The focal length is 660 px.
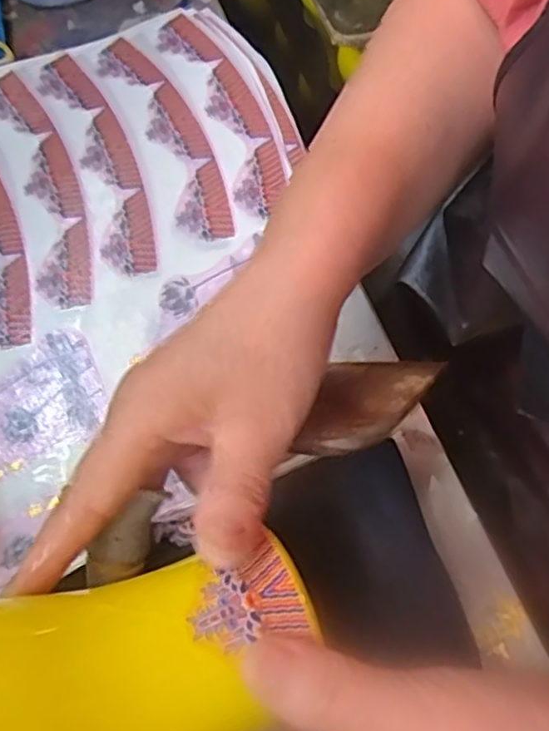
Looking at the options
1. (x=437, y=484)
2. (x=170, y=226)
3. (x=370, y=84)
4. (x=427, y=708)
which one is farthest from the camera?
(x=170, y=226)

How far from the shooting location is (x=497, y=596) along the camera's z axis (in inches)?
12.43

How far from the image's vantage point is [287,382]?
0.251 meters

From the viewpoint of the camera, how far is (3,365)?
422mm

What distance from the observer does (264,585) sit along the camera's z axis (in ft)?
0.762

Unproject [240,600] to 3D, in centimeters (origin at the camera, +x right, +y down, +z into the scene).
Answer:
(-0.9, 7.7, 23.0)

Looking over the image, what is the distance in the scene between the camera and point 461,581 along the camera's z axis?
1.057 feet

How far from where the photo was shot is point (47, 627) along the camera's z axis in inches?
8.93

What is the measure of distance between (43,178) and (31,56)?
115 mm

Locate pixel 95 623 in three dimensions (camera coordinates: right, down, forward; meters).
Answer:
(-0.055, 0.082, 0.229)

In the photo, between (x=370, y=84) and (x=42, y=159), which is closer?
(x=370, y=84)

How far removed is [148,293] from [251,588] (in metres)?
0.232

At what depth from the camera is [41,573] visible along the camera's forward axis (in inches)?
9.89

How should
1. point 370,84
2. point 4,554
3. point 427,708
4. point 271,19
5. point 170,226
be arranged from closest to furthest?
point 427,708 < point 370,84 < point 4,554 < point 170,226 < point 271,19

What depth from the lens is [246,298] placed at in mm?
255

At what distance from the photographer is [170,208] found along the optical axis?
444mm

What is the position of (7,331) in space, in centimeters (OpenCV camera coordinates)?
(-15.6, -2.2, 43.3)

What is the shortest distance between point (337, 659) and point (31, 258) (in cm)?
32.8

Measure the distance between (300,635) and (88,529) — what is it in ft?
0.277

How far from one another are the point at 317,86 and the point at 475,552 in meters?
0.860

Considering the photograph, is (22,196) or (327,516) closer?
(327,516)

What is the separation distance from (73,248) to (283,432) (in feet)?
0.842
